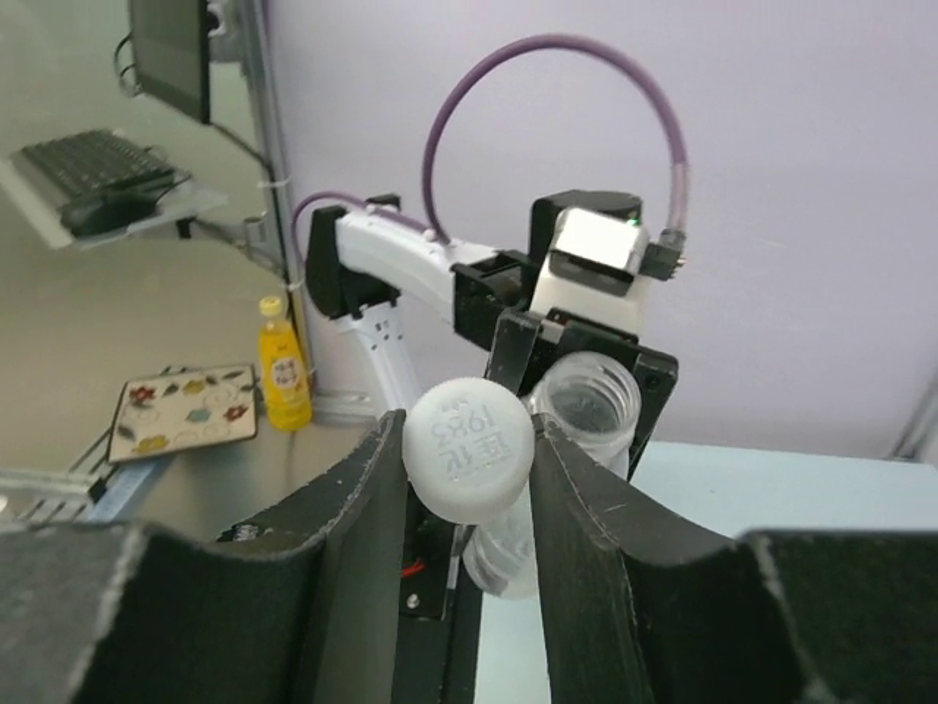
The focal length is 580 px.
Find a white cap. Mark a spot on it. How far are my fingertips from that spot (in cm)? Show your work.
Where the fingertips would meet: at (471, 420), depth ≈ 14.9 cm
White cap: at (466, 429), depth ≈ 13.5 cm
Ahead = object depth - fingertip depth = 13.5 - 14.9 = -1.4 cm
Right of the fingertips ≈ -0.1 cm
Down from the fingertips ≈ 0.0 cm
Straight-line distance = √(ahead² + right² + down²) = √((-1.4)² + (-0.1)² + 0.0²) = 1.4 cm
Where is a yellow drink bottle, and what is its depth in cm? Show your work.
Position in the image: (285, 380)
Edges: (261, 366), (302, 360)
Span in pixels = √((302 - 261)² + (366 - 360)²) = 41 px
Physical span ≈ 5.9 cm
Depth = focal length × physical span / span in pixels = 580 × 5.9 / 41 = 83.5 cm
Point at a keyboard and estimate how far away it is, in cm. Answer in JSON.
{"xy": [74, 167], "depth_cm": 78.0}
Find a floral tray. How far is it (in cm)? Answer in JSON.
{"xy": [167, 414], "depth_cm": 92.1}
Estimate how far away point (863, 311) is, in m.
0.85
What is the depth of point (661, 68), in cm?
69.8
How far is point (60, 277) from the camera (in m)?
1.23
